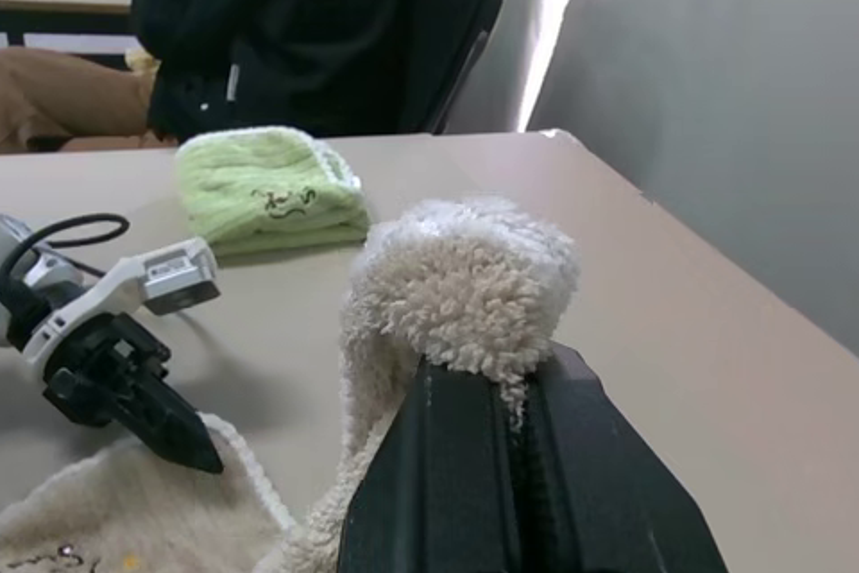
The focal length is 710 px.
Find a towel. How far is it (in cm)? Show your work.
Location: (263, 188)
Edge pixels: (183, 198), (358, 179)
Size in pixels = sqrt((358 - 183)^2 + (198 - 179)^2) = 176 px
Physical size: about 14.9 cm
Distance from the camera = focal length * physical size / size in pixels = 710 * 14.9 / 176 = 60.1 cm
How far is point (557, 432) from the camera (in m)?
0.072
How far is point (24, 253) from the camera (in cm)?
37.7
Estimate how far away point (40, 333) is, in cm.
35.0
